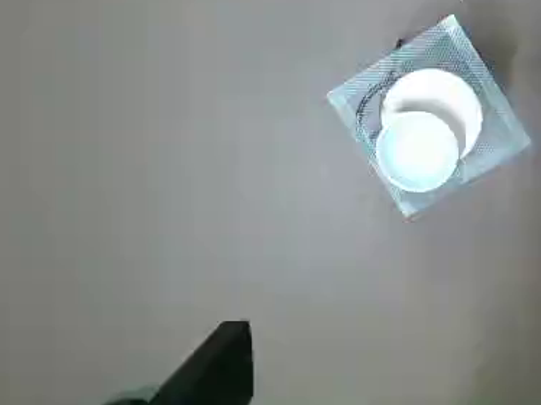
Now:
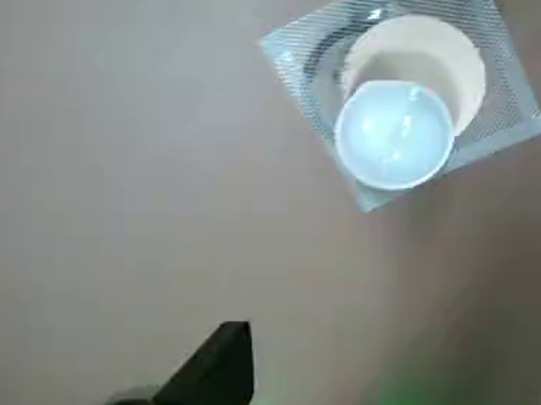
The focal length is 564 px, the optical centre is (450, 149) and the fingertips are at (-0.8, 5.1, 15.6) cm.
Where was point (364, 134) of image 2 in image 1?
[396, 151]
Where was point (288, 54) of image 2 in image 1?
[345, 101]
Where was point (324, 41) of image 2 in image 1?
[369, 92]
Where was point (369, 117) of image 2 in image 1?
[399, 138]
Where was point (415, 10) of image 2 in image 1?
[427, 66]
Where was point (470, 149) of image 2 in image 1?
[476, 165]
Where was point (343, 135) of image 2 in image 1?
[381, 151]
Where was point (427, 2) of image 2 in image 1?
[434, 59]
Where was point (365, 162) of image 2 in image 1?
[398, 171]
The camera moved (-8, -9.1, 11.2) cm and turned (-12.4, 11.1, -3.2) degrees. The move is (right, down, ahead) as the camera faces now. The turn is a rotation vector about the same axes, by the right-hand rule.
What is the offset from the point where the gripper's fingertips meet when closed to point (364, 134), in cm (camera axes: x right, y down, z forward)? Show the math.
In image 1: (396, 151)
Lens distortion: small
Corrected for the turn = (396, 151) rotated by (12.4, -11.1, 3.2) degrees = (283, 18)
Parallax in y = 18 - 134 = -116 px
Pixels from centre = 18 - 149 = -131 px
Depth = (focal length * move down - pixels from centre * move ahead) / parallax = (564 * (-9.1) - (-131) * 11.2) / (-116) = (-5132.4 - (-1467.2)) / (-116) = -3665.2 / (-116) = 31.6 cm
Right of the camera = (x - centre x) * depth / focal length = (364 - 450) * 31.6 / 564 = -4.8 cm
Down from the camera = (y - centre y) * depth / focal length = (134 - 149) * 31.6 / 564 = -0.8 cm
From the fingertips = (right, down, depth) - fingertips = (-4.8, -0.8, 31.6) - (-0.8, 5.1, 15.6) = (-4.0, -5.9, 16.0) cm
Between the fingers? no
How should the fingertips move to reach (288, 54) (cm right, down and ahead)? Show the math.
In image 1: (345, 101)
Lens distortion: small
Corrected for the turn = (345, 101) rotated by (12.4, -11.1, 3.2) degrees = (225, -43)
Parallax in y = -43 - 54 = -97 px
Pixels from centre = -43 - 149 = -192 px
Depth = (focal length * move down - pixels from centre * move ahead) / parallax = (564 * (-9.1) - (-192) * 11.2) / (-97) = (-5132.4 - (-2150.4)) / (-97) = -2982 / (-97) = 30.7 cm
Right of the camera = (x - centre x) * depth / focal length = (288 - 450) * 30.7 / 564 = -8.8 cm
Down from the camera = (y - centre y) * depth / focal length = (54 - 149) * 30.7 / 564 = -5.2 cm
From the fingertips = (right, down, depth) - fingertips = (-8.8, -5.2, 30.7) - (-0.8, 5.1, 15.6) = (-8.0, -10.3, 15.1) cm
Between the fingers? no
